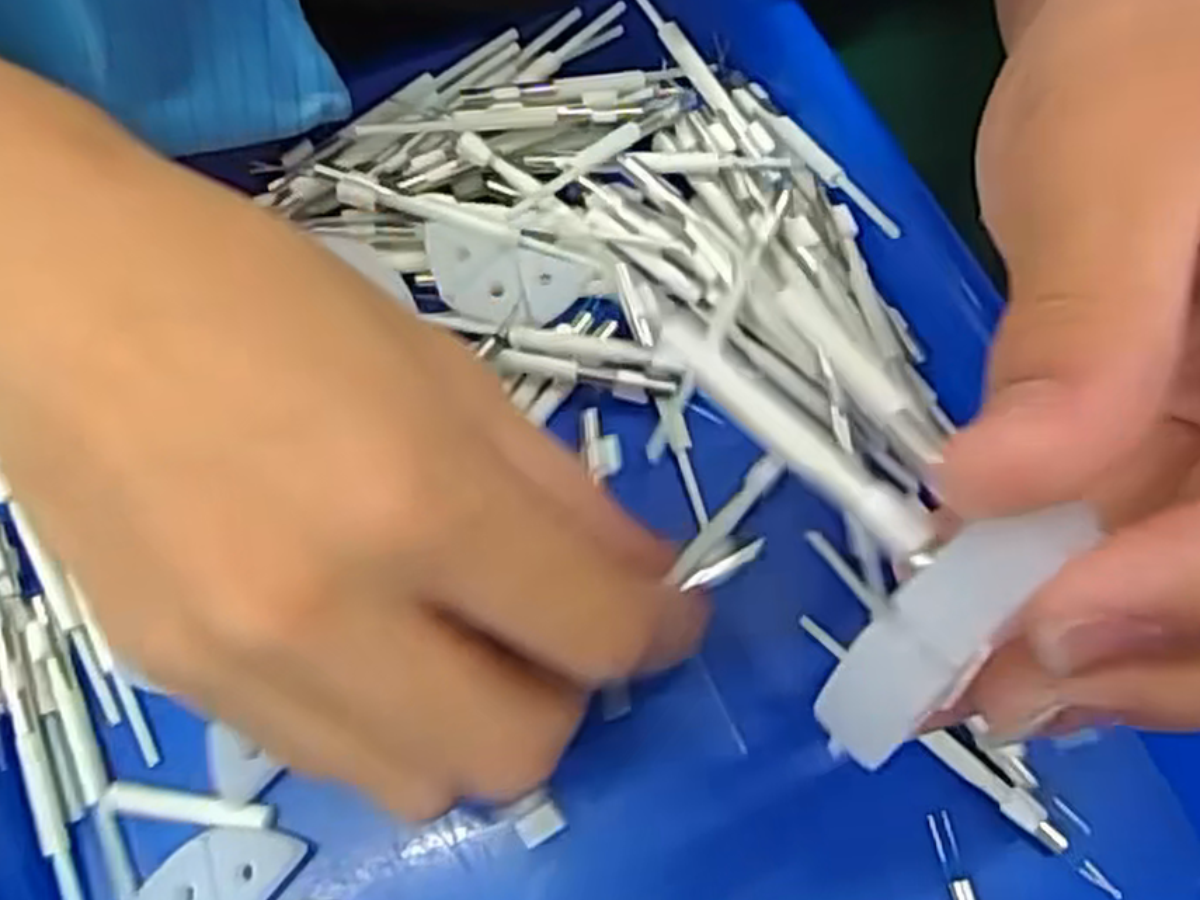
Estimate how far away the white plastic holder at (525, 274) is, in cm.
25.5
